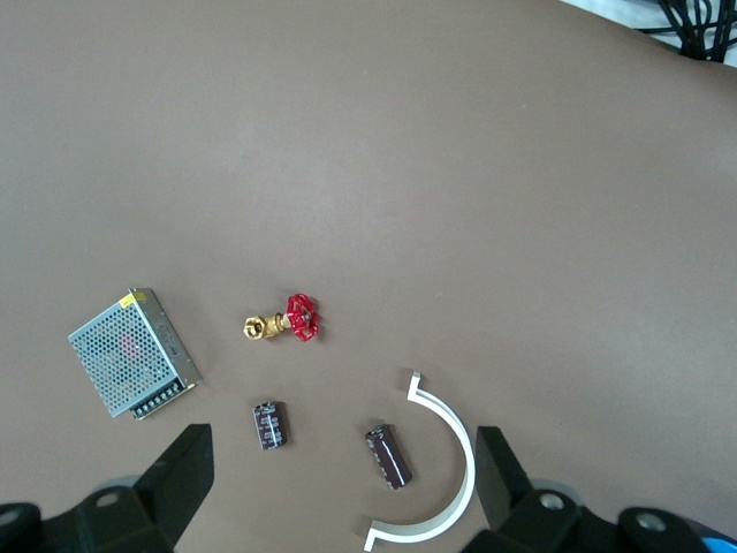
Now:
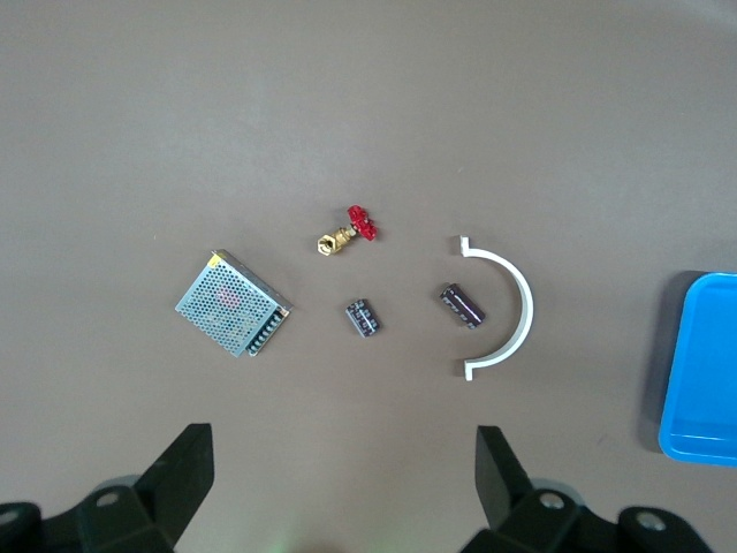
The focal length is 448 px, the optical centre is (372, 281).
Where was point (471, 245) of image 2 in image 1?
[422, 387]
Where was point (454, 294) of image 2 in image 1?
[382, 439]
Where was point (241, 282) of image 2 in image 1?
[146, 335]
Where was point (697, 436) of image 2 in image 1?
out of view
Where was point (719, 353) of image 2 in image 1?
out of view
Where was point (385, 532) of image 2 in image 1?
out of view
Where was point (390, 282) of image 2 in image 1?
[317, 395]
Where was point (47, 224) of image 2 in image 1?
out of view
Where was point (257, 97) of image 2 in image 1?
[243, 138]
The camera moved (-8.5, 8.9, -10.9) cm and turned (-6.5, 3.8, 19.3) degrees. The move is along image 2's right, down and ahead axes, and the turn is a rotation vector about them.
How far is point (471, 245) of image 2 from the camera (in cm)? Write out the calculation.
Same point in image 1: (422, 387)
Lens distortion: small
With the camera's turn undone = (422, 387) rotated by (6.5, -3.8, -19.3) degrees = (415, 318)
Disparity in y = 318 - 245 = 73 px
Pixels from centre = 318 - 281 = 37 px
Depth = (focal length * move down - pixels from centre * move ahead) / disparity = (448 * 8.9 - 37 * (-10.9)) / 73 = (3987.2 - (-403.3)) / 73 = 4390.5 / 73 = 60.1 cm
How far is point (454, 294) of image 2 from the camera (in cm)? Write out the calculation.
Same point in image 1: (382, 439)
Lens distortion: small
With the camera's turn undone = (382, 439) rotated by (6.5, -3.8, -19.3) degrees = (395, 378)
Disparity in y = 378 - 294 = 84 px
Pixels from centre = 378 - 281 = 97 px
Depth = (focal length * move down - pixels from centre * move ahead) / disparity = (448 * 8.9 - 97 * (-10.9)) / 84 = (3987.2 - (-1057.3)) / 84 = 5044.5 / 84 = 60.1 cm
